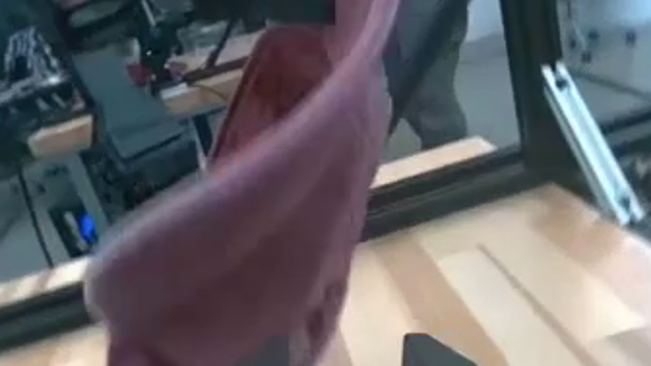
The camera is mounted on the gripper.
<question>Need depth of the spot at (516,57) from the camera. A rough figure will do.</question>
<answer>Approximately 57 cm</answer>
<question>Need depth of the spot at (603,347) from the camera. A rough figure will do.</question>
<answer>Approximately 37 cm</answer>
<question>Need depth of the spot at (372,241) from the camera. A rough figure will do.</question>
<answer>Approximately 59 cm</answer>
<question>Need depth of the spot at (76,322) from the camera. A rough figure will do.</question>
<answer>Approximately 58 cm</answer>
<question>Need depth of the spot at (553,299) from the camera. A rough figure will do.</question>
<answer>Approximately 43 cm</answer>
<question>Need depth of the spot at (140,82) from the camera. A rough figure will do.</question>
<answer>Approximately 55 cm</answer>
